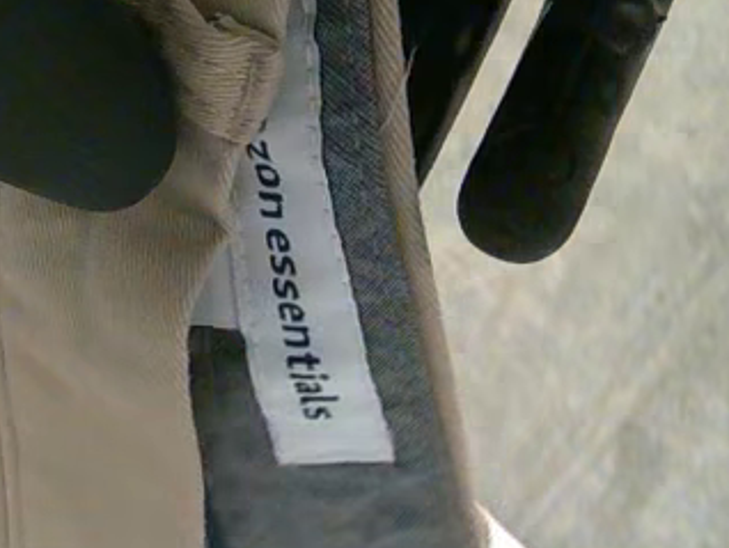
- Range to the point at (624, 354)?
- Approximately 66.4 centimetres.
- Depth estimate for the point at (720, 416), please.
- Approximately 63.1 centimetres.
- Please report the distance between the lens and the point at (526, 445).
- Approximately 69.3 centimetres.
- Find the depth of the point at (652, 308).
- Approximately 65.6 centimetres.
- Give me the range from the camera to the point at (487, 338).
- Approximately 71.3 centimetres.
- Is the point at (656, 122) less than 40 centimetres from the camera?
- Nope.
- What distance separates the point at (704, 409) from the camera?
- Approximately 63.6 centimetres.
